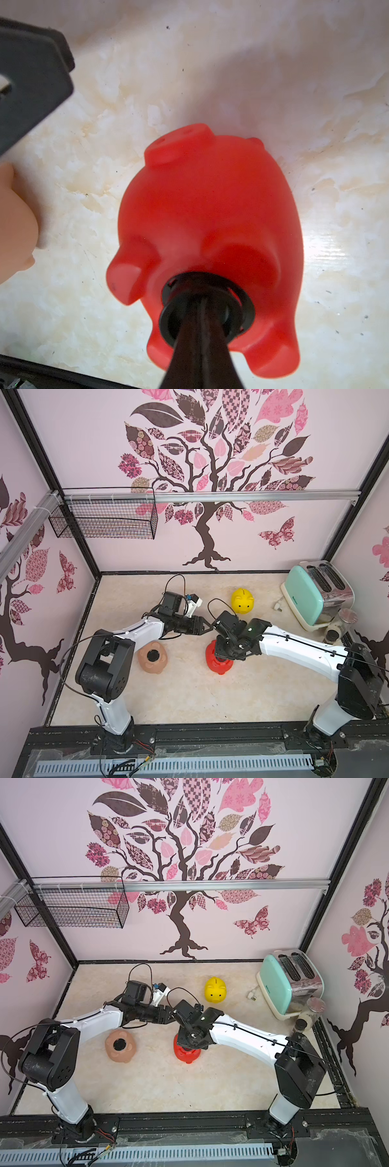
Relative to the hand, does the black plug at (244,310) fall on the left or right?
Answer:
right
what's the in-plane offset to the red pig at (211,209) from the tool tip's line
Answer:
right: 0.4 centimeters, then up: 4.1 centimeters
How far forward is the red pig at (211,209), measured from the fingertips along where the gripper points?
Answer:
~1.4 centimeters
